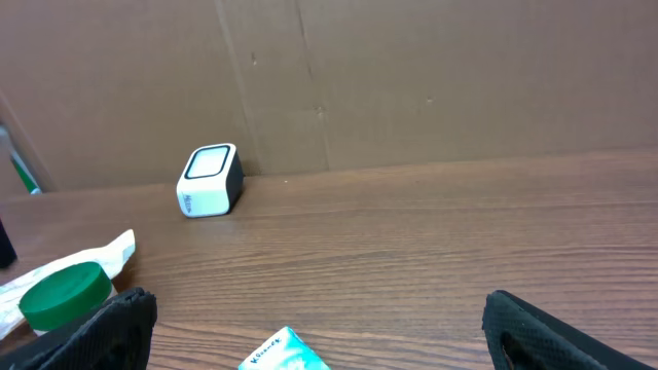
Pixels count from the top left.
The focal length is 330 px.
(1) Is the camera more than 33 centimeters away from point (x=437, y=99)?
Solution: yes
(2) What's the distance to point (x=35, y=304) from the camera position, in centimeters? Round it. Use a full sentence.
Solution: Seen from the camera, point (x=35, y=304) lies at a depth of 29 centimeters.
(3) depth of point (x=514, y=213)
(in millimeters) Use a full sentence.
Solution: Point (x=514, y=213) lies at roughly 427 millimeters from the camera.
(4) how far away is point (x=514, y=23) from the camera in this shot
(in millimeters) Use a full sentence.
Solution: From the viewpoint of this photo, point (x=514, y=23) is 486 millimeters away.
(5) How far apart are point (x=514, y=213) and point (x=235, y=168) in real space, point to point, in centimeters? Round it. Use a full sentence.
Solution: The distance of point (x=514, y=213) from point (x=235, y=168) is about 45 centimeters.
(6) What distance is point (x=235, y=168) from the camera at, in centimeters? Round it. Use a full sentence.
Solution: The range from the camera to point (x=235, y=168) is 61 centimeters.
